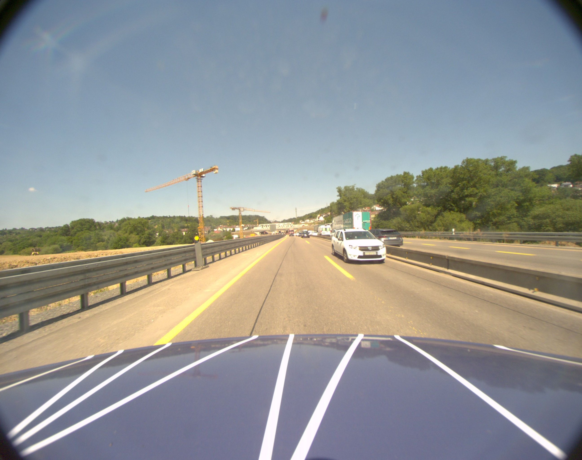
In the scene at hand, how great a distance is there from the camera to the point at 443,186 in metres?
71.3

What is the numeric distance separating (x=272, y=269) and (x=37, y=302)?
641 cm

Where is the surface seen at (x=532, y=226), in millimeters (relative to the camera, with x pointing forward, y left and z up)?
(62139, -73026, 1833)

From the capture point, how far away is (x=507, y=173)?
2730 inches

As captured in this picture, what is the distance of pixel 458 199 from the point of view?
7175 centimetres

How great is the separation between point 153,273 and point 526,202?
102 metres

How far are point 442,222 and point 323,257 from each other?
75.2 metres

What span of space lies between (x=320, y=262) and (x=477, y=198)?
87.4 m

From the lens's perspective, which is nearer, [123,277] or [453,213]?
[123,277]

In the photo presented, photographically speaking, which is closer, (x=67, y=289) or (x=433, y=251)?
(x=67, y=289)

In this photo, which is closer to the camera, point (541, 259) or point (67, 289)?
point (67, 289)

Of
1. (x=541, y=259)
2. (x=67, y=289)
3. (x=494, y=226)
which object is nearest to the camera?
(x=67, y=289)

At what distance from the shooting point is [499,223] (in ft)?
242

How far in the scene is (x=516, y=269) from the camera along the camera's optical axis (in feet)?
23.0

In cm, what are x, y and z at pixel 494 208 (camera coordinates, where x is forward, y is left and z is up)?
(6345, -6272, 740)

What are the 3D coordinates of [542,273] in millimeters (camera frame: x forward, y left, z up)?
(6451, -7905, -1296)

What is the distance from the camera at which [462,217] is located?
64788 millimetres

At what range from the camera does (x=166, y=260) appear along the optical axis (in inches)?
285

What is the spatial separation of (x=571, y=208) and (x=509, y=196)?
11725mm

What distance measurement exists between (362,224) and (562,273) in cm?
2240

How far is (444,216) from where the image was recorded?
258 ft

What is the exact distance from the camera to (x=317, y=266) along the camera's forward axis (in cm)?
890

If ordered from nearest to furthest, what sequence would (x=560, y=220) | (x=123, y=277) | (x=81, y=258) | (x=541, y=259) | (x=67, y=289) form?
(x=67, y=289)
(x=123, y=277)
(x=541, y=259)
(x=81, y=258)
(x=560, y=220)
